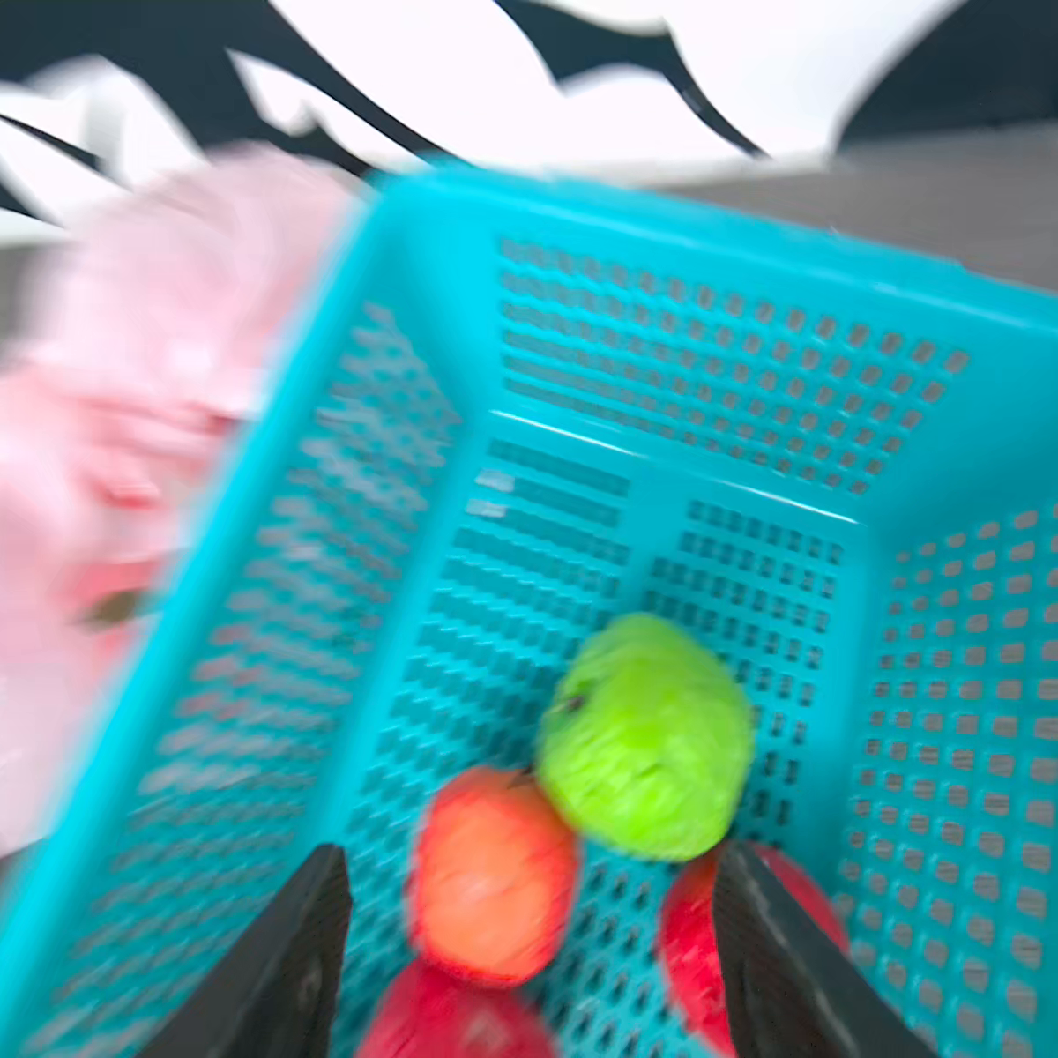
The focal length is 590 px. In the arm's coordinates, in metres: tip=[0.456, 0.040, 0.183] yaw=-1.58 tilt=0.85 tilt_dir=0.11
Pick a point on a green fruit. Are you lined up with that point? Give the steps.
Green fruit: at (644, 740)
Where the gripper would land if lowered straight down: (597, 828)
Error right in the image ≈ 0.016 m
Error up in the image ≈ 0.024 m
Image right, in the arm's axes = (cos(yaw), sin(yaw)) = (cos(-1.58), sin(-1.58)) = (-0.009, -1.000)
Image up, in the arm's axes = (-sin(yaw), cos(yaw)) = (1.000, -0.009)
Move = error right · image right + error up · image up = 0.016 · (-0.009, -1.000) + 0.024 · (1.000, -0.009) = (0.024, -0.016) m
New position = tip + move = (0.456, 0.040) + (0.024, -0.016) = (0.480, 0.024) m
Length of the move = √(0.024² + (-0.016)²) = 0.029 m
Lined up (within 0.02 m)? 0.029 ≥ 0.02, so no
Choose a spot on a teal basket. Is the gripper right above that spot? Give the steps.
Teal basket: at (614, 402)
Where the gripper would land if lowered straight down: (597, 828)
Error right in the image ≈ 0.009 m
Error up in the image ≈ 0.169 m
Image right, in the arm's axes = (cos(yaw), sin(yaw)) = (cos(-1.58), sin(-1.58)) = (-0.009, -1.000)
Image up, in the arm's axes = (-sin(yaw), cos(yaw)) = (1.000, -0.009)
Move = error right · image right + error up · image up = 0.009 · (-0.009, -1.000) + 0.169 · (1.000, -0.009) = (0.169, -0.011) m
New position = tip + move = (0.456, 0.040) + (0.169, -0.011) = (0.625, 0.029) m
Length of the move = √(0.169² + (-0.011)²) = 0.169 m
Lined up (within 0.02 m)? 0.169 ≥ 0.02, so no
